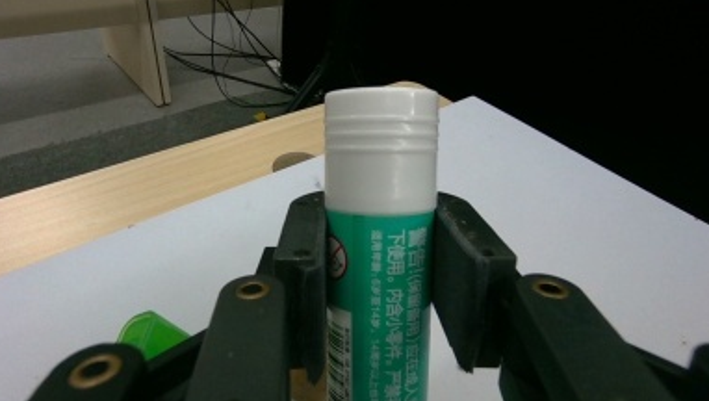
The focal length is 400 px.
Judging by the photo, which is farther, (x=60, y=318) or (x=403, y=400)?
(x=60, y=318)

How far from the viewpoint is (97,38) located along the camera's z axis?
196.1cm

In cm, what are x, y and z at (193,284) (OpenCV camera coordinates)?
(-9.7, 5.1, 24.0)

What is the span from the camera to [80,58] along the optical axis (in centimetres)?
179.6

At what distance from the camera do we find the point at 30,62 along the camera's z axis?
170.5 cm

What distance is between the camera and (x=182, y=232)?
0.268m

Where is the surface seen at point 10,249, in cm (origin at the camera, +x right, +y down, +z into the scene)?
(-23.0, 3.3, 26.1)

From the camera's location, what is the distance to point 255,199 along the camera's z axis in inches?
11.93

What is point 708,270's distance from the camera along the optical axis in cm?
32.2

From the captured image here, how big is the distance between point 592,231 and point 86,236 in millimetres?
391

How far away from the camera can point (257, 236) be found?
27.6 cm

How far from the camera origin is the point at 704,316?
286 millimetres

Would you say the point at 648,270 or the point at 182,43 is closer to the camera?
the point at 648,270

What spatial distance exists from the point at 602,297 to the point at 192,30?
7.371ft

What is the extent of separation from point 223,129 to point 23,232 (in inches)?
52.98

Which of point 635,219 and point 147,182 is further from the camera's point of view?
point 635,219

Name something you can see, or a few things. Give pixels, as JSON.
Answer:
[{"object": "green glue stick", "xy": [381, 142]}]

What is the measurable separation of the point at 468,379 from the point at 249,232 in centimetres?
16.4
